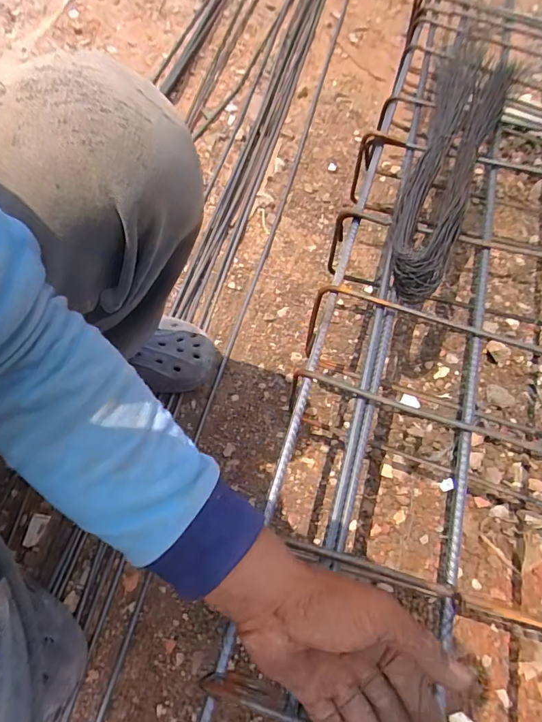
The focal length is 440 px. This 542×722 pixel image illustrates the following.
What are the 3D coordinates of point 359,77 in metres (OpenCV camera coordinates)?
(0.201, -0.643, 1.016)

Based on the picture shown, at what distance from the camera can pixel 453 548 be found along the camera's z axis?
0.37 m

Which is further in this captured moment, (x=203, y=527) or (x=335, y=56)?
(x=335, y=56)

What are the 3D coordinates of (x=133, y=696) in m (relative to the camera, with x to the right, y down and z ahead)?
(-0.147, 0.358, 0.470)

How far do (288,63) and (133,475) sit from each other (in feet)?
3.57

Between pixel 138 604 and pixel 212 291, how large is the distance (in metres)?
0.44

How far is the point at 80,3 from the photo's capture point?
1065 mm

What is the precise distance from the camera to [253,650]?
0.27m

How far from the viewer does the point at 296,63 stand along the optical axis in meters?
1.05

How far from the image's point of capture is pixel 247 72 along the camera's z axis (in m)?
1.00

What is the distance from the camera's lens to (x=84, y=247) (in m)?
0.26

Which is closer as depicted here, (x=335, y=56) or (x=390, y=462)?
(x=390, y=462)

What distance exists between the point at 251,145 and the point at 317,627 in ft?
2.75

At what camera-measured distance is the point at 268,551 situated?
0.28 m

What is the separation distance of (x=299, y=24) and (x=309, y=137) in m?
0.45

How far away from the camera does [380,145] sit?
601 mm

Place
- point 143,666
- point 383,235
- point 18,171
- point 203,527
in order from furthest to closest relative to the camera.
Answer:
point 383,235, point 143,666, point 203,527, point 18,171

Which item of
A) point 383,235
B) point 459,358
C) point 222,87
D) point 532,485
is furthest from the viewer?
point 222,87

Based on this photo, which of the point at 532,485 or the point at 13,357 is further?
the point at 532,485

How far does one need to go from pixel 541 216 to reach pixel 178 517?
836 mm

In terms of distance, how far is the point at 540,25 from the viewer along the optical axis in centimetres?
79.3

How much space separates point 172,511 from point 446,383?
19.08 inches

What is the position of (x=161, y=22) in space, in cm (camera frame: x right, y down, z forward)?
(-25.8, -79.5, 104.9)
